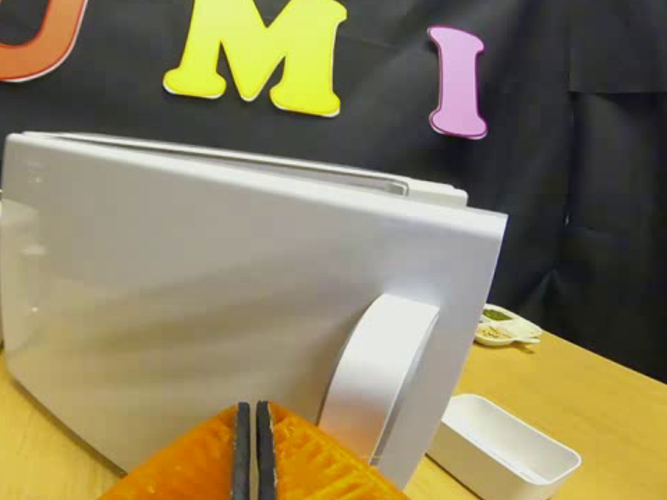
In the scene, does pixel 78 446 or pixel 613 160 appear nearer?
pixel 78 446

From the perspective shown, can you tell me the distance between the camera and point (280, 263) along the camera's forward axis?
0.526 ft

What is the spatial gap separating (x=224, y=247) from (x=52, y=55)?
68.2 centimetres

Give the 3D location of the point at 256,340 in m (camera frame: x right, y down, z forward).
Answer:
(-0.029, 0.040, 0.167)

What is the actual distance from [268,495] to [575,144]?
1.25m

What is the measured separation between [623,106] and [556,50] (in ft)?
0.89

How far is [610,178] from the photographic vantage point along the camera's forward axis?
38.85 inches

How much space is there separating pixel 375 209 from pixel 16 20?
2.549ft

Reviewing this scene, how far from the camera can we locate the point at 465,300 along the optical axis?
144 millimetres

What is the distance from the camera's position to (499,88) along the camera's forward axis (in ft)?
3.15

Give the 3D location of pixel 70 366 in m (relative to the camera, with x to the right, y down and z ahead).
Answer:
(-0.154, 0.084, 0.226)

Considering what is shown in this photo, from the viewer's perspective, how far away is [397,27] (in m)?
0.83

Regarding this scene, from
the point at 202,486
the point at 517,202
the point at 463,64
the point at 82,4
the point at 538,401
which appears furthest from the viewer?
the point at 517,202

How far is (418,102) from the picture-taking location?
2.863 feet

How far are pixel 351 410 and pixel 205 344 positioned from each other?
0.07 metres

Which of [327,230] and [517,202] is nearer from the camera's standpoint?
[327,230]

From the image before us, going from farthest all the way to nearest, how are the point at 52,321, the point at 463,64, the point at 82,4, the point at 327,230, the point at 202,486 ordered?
the point at 463,64, the point at 82,4, the point at 52,321, the point at 327,230, the point at 202,486

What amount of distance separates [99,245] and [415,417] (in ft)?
0.54

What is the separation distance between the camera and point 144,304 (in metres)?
0.19

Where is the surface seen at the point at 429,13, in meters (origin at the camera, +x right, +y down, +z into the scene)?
(0.239, -0.593, 0.859)

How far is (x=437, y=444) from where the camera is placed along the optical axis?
0.34 metres

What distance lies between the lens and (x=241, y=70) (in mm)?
718

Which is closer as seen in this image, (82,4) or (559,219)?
(82,4)
